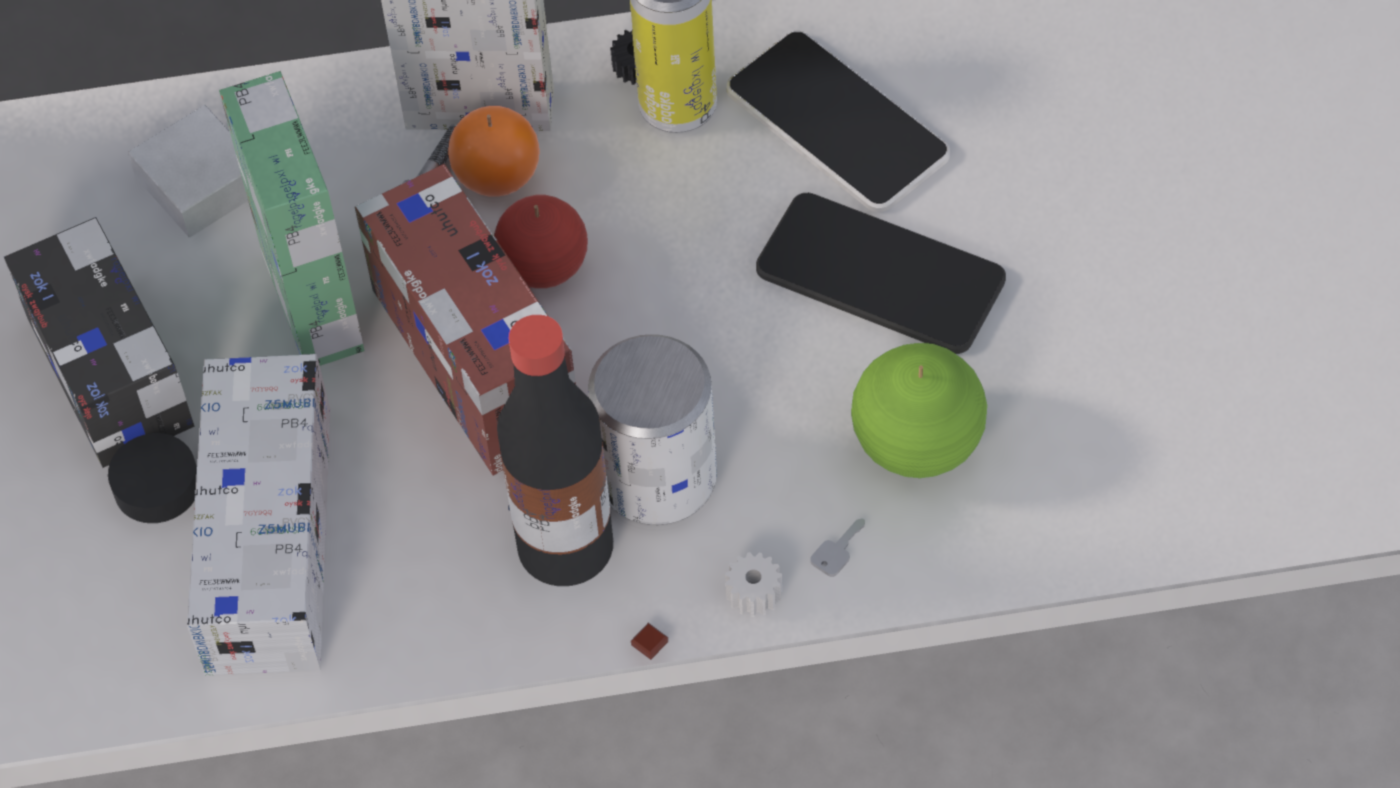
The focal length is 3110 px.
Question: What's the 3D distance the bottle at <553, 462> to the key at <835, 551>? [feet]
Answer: ~0.7 feet

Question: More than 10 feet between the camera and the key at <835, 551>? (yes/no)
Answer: No

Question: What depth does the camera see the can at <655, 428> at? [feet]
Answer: ~6.0 feet

